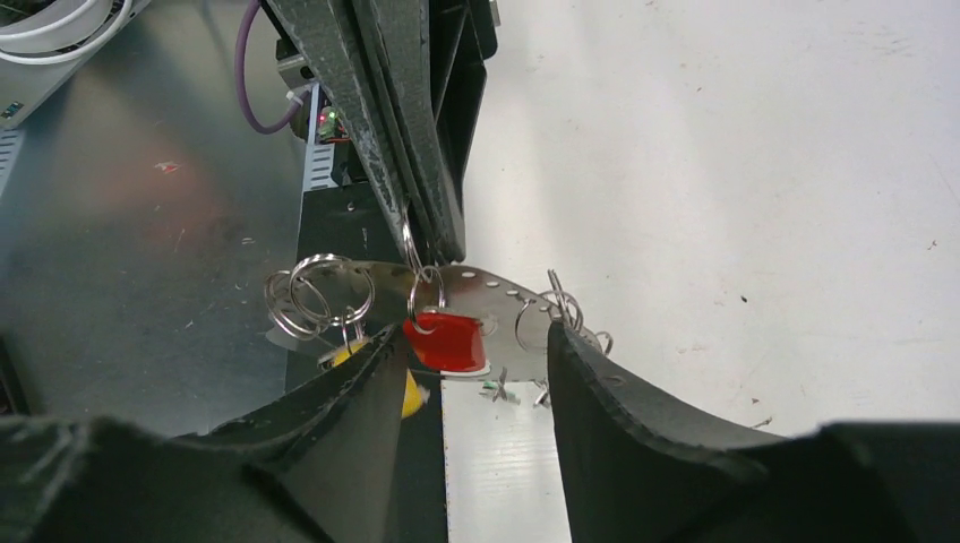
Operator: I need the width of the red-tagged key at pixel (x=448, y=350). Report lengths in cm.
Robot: 2.0 centimetres or so.
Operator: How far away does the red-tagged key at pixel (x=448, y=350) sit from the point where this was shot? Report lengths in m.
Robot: It's 0.139 metres away.
